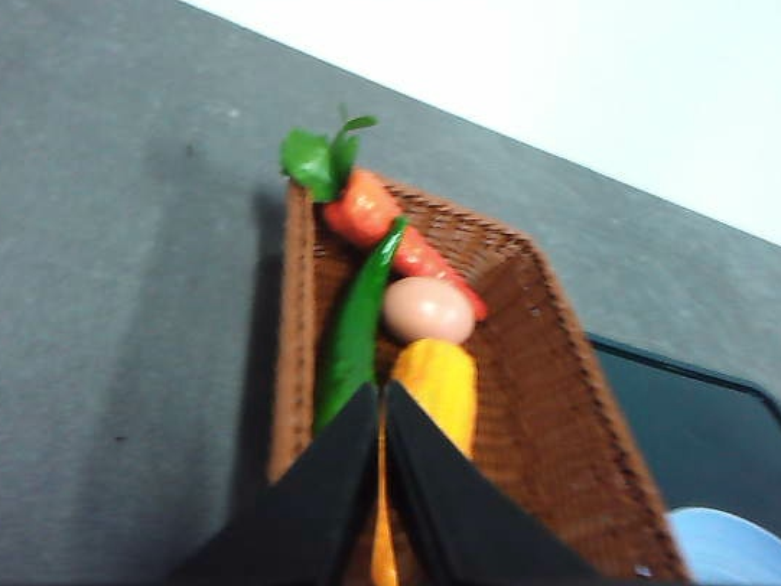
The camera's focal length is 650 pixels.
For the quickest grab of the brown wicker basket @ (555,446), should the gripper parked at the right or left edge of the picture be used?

right

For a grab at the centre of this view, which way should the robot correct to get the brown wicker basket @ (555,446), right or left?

right

